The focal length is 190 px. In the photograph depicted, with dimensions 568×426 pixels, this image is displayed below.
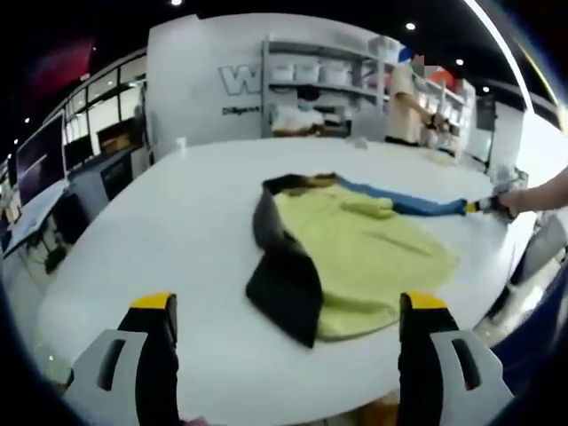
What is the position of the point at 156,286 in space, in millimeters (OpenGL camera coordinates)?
(-193, -107, -212)

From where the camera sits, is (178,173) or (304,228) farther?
(178,173)

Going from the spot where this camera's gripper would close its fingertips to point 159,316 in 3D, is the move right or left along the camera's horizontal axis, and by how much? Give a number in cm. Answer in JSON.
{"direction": "left", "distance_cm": 6.2}

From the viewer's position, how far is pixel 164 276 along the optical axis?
22.9 cm

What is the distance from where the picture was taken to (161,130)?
2.037m

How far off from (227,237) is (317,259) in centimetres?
15.9

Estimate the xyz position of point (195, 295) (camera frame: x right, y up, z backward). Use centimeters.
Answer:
(-12.1, -10.8, -21.0)

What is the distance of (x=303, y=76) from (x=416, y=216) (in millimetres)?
2198

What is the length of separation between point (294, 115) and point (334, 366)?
1.870 metres

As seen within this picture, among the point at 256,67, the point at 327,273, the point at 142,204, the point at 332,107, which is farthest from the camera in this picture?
the point at 332,107

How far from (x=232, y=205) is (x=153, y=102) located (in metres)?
2.671

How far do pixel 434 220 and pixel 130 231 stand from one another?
0.712m

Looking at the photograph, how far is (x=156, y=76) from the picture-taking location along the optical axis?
1.590 m

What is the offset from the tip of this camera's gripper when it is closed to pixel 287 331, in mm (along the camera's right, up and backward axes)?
(2, -79, -54)

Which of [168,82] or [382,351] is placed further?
[168,82]

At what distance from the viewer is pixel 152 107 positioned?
1791mm

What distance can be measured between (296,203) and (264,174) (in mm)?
213

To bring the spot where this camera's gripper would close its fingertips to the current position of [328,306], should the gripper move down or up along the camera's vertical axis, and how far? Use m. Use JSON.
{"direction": "down", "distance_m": 0.057}

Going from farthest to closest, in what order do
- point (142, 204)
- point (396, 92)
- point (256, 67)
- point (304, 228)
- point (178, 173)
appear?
point (256, 67)
point (396, 92)
point (178, 173)
point (142, 204)
point (304, 228)

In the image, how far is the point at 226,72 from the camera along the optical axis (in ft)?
6.604

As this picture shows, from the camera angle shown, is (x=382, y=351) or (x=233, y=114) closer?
(x=382, y=351)

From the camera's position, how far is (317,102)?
2520 mm

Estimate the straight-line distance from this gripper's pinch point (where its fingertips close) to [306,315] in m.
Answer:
0.077

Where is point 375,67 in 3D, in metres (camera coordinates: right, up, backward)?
(1.410, 2.358, -2.112)

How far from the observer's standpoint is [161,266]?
0.800ft

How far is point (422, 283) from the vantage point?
0.713 ft

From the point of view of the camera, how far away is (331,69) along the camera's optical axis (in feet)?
5.865
